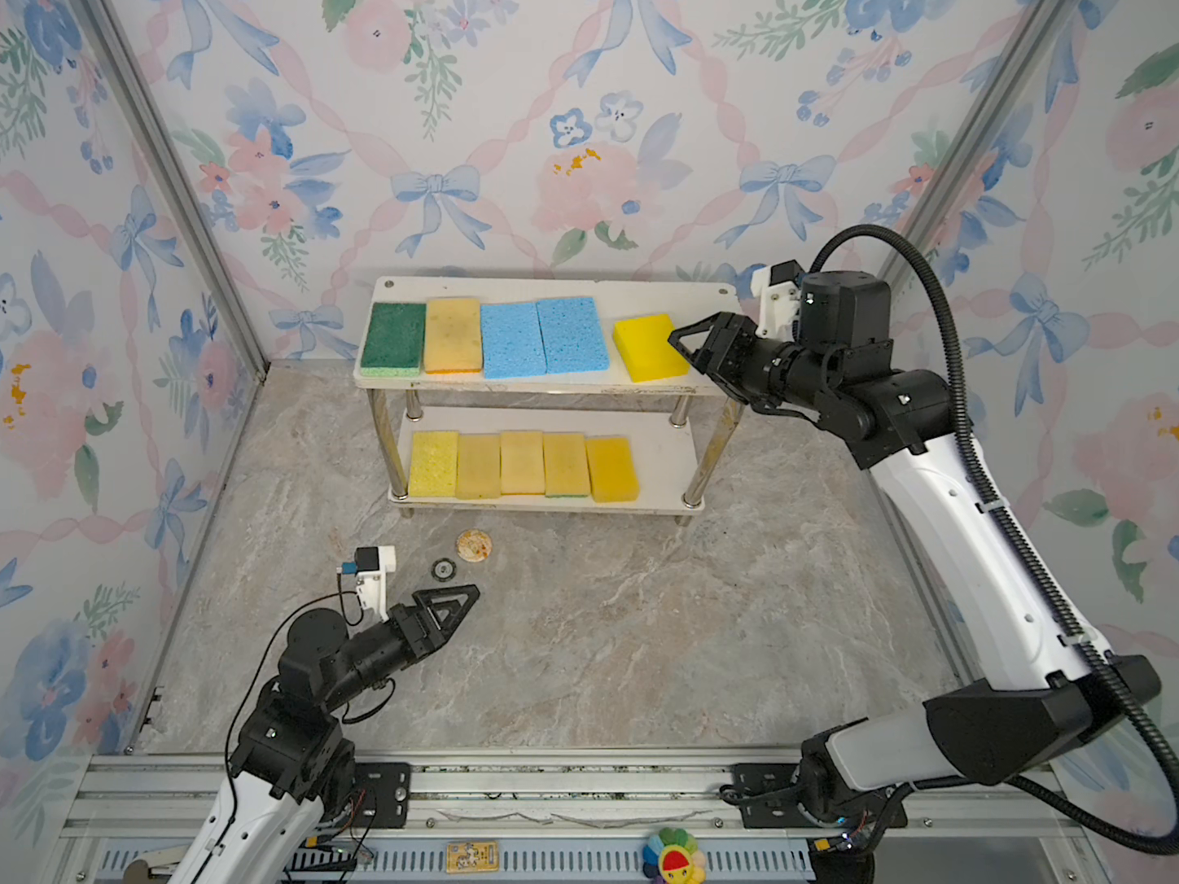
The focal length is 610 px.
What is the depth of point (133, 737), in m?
0.84
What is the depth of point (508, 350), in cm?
74.6
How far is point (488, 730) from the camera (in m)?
0.81
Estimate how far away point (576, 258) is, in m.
1.09
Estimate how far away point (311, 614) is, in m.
0.61
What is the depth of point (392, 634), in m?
0.68
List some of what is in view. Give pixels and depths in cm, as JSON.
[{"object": "pale yellow centre sponge", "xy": [479, 457], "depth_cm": 99.1}, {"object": "green scouring sponge", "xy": [395, 336], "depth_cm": 74.9}, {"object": "pale yellow sponge under stack", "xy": [452, 343], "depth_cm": 74.4}, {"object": "bright yellow cellulose sponge", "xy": [435, 470], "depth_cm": 97.6}, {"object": "yellow sponge near shelf", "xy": [614, 477], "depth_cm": 96.3}, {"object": "yellow green-backed sponge", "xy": [564, 453], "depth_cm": 98.9}]
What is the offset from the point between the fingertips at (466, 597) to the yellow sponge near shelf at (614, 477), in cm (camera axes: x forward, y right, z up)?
21.1, 21.8, 13.1
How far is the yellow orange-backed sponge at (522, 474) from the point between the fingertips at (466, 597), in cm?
26.1
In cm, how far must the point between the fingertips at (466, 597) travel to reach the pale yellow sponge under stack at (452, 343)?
31.3
